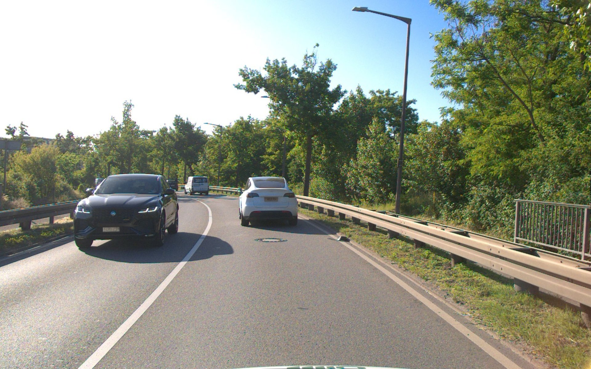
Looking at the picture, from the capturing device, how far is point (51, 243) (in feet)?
39.6

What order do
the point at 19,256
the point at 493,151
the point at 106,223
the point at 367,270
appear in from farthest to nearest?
the point at 493,151 → the point at 106,223 → the point at 19,256 → the point at 367,270

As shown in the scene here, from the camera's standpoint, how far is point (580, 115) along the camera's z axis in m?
12.3

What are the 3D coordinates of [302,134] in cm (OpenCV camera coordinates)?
(10, -258, 2859)

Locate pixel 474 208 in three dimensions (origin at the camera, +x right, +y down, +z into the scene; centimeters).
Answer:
(554, 80, 1578)

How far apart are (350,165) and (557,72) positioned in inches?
874

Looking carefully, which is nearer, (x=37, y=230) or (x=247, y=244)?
(x=247, y=244)

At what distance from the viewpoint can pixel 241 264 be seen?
29.8 ft

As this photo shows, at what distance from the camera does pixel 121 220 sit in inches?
450

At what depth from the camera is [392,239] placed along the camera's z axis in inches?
462

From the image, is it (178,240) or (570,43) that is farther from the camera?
(178,240)

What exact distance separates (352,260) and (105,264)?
462cm

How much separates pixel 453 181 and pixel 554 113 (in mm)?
5016

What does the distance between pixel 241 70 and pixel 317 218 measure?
429 inches

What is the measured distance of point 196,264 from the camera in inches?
357

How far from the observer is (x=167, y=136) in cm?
7243

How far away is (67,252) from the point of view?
10.6 meters

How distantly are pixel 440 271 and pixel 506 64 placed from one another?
7.98 meters

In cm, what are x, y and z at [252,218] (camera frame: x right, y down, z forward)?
(-151, 111, 1585)

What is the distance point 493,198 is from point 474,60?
4.32m

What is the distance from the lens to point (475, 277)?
7.15 m

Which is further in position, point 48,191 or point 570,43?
point 48,191

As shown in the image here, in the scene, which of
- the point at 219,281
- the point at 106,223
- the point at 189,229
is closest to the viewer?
the point at 219,281
